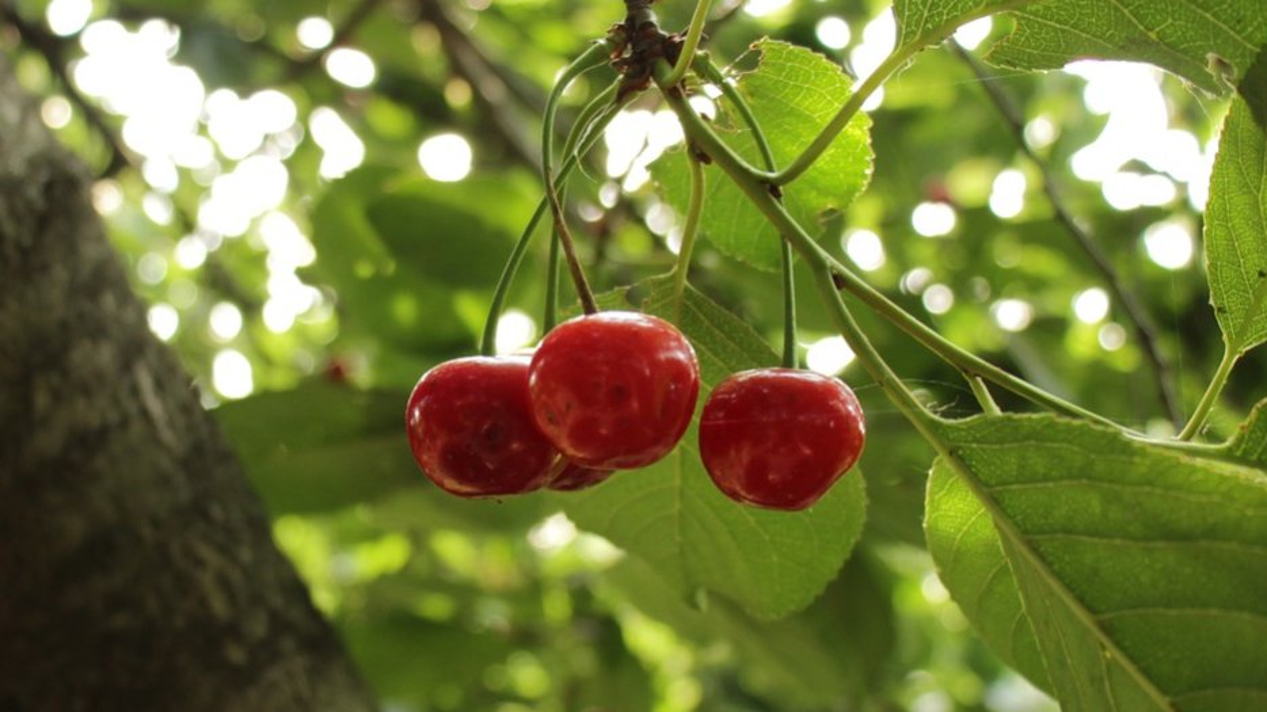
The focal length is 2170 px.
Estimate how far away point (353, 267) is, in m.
0.47
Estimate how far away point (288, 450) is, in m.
0.43
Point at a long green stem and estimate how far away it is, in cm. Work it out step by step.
Position in the image: (853, 278)
Edge pixels: (669, 98), (1118, 427)
Size in pixels = √((1118 - 669)² + (427 - 98)²) = 557 px
Real size ≈ 6.2 cm
Depth = focal length × real size / size in pixels = 2170 × 6.2 / 557 = 24.2 cm
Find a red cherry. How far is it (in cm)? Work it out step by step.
Position in the image: (615, 388)
Edge pixels: (532, 388), (699, 387)
Size in pixels = √((699 - 532)² + (388 - 387)²) = 167 px
Real size ≈ 1.9 cm
Depth = focal length × real size / size in pixels = 2170 × 1.9 / 167 = 24.7 cm
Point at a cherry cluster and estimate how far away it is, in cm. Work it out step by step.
Position in the image: (626, 417)
Edge pixels: (406, 407), (863, 425)
Size in pixels = √((863 - 406)² + (425 - 407)²) = 457 px
Real size ≈ 5.4 cm
Depth = focal length × real size / size in pixels = 2170 × 5.4 / 457 = 25.6 cm
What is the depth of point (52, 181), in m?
0.38
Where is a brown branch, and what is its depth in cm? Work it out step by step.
Position in the image: (1084, 240)
Edge pixels: (955, 41), (1180, 419)
Size in pixels = √((1180 - 955)² + (419 - 41)²) = 440 px
Real size ≈ 7.8 cm
Depth = focal length × real size / size in pixels = 2170 × 7.8 / 440 = 38.5 cm
